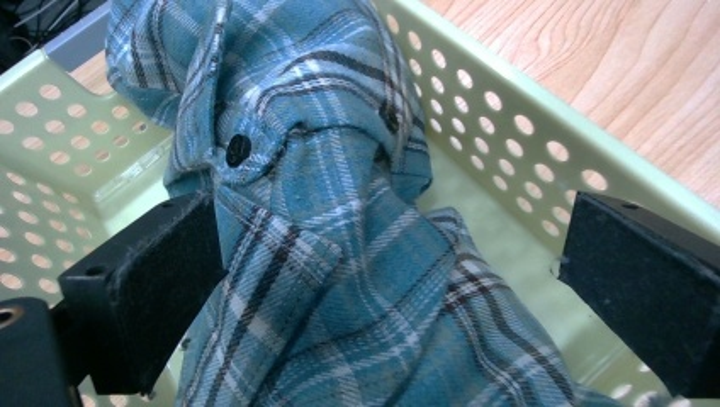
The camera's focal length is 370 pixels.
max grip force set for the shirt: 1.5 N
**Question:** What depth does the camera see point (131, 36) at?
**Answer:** 169 mm

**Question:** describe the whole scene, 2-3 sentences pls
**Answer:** A gripper with two black fingers is open over a crumpled blue plaid shirt. The shirt is in a light green plastic basket with round holes in its sides. The basket is on a light wood-grain surface, with some dark clutter at the top left corner.

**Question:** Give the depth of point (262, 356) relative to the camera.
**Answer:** 103 mm

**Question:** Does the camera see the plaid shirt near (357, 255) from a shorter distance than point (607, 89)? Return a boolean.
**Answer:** true

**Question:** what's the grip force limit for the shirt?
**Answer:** 1.5 N

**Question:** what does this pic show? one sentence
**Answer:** A blue plaid shirt lies in a light green basket between two black gripper fingers.

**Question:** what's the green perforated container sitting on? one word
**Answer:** Table

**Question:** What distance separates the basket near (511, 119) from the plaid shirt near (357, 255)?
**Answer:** 81 mm

